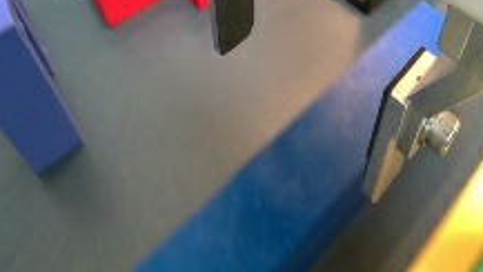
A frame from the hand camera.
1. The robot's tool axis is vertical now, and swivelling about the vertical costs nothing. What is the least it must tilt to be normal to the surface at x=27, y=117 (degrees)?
89 degrees
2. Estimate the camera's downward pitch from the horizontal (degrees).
48 degrees
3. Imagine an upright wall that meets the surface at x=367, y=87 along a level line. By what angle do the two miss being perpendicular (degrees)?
0 degrees
